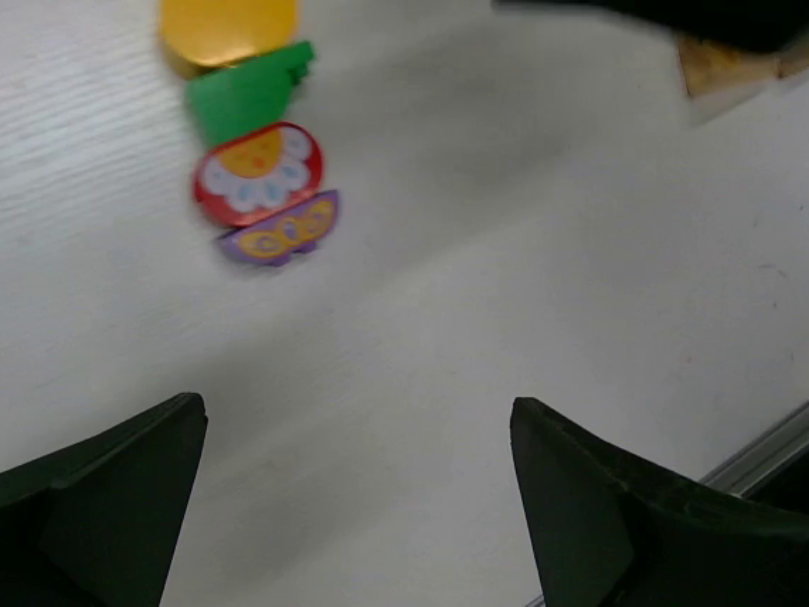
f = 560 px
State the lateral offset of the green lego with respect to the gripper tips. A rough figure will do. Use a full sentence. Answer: To line the gripper up with the green lego, it needs to move 2 inches to the left.
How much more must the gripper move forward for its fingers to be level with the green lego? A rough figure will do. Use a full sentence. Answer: Counting only the direction the gripper points, the green lego is ahead of the jaw tips by 7 inches.
